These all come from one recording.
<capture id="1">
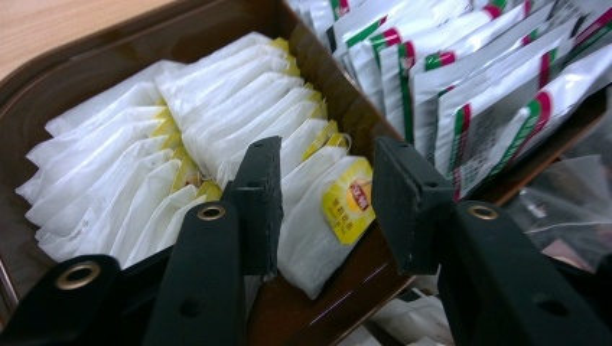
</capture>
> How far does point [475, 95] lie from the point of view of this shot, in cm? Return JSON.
{"estimate_cm": 12.1}
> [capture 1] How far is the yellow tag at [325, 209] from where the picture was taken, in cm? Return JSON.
{"estimate_cm": 12.9}
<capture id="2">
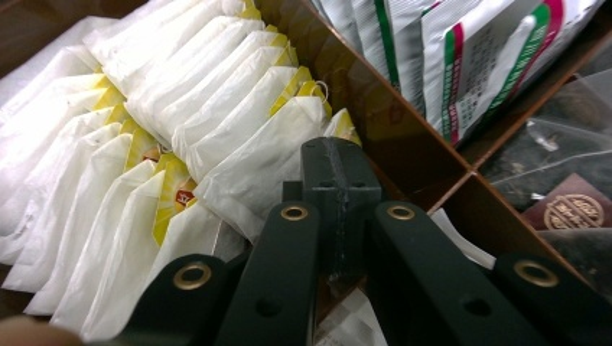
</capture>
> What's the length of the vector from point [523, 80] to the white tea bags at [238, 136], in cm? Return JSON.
{"estimate_cm": 10.0}
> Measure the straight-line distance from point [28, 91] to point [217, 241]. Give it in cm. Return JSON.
{"estimate_cm": 7.9}
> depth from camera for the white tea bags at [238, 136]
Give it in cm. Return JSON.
{"estimate_cm": 10.6}
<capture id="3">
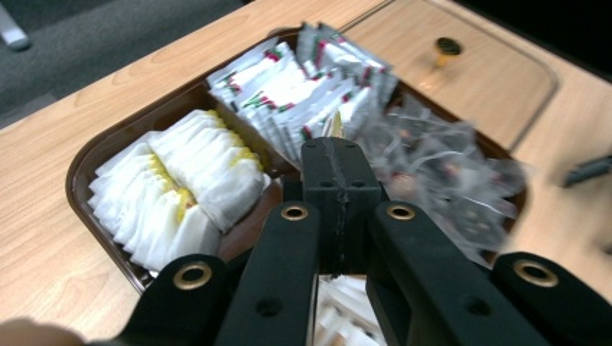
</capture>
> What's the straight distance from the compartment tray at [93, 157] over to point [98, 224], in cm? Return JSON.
{"estimate_cm": 5.1}
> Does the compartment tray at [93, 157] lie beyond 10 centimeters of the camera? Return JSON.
{"estimate": true}
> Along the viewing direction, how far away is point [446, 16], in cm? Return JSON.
{"estimate_cm": 44.8}
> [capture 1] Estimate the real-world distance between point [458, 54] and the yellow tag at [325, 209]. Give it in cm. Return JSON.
{"estimate_cm": 8.0}
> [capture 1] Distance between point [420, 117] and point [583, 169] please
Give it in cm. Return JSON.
{"estimate_cm": 6.0}
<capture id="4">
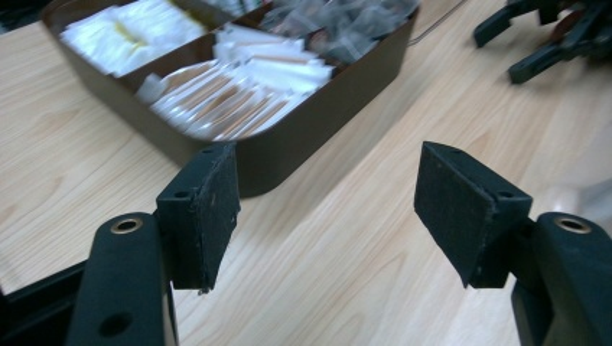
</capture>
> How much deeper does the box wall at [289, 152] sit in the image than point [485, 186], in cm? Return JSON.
{"estimate_cm": 14.3}
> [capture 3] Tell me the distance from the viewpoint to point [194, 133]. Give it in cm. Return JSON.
{"estimate_cm": 25.3}
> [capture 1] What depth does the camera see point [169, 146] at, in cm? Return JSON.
{"estimate_cm": 12.5}
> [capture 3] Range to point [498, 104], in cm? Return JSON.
{"estimate_cm": 36.4}
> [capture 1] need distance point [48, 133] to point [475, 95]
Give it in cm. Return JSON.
{"estimate_cm": 16.2}
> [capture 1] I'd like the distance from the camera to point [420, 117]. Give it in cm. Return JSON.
{"estimate_cm": 12.4}
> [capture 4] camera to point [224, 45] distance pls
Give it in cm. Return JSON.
{"estimate_cm": 26.1}
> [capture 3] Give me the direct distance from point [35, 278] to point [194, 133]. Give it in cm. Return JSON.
{"estimate_cm": 15.5}
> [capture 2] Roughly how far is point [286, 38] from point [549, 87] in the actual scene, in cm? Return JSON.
{"estimate_cm": 9.3}
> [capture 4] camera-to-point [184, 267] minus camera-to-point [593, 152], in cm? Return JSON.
{"estimate_cm": -18.5}
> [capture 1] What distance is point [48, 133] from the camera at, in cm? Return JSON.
{"estimate_cm": 11.5}
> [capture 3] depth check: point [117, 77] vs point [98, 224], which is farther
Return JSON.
{"estimate": "point [117, 77]"}
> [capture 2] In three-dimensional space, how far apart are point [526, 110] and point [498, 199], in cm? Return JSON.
{"estimate_cm": 3.3}
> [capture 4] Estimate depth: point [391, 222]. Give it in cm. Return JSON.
{"estimate_cm": 22.0}
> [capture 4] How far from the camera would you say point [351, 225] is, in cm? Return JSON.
{"estimate_cm": 21.8}
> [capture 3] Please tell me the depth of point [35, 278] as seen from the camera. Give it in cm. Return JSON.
{"estimate_cm": 22.7}
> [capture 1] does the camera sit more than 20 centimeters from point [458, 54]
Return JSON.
{"estimate": false}
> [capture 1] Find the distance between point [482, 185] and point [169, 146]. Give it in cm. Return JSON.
{"estimate_cm": 12.9}
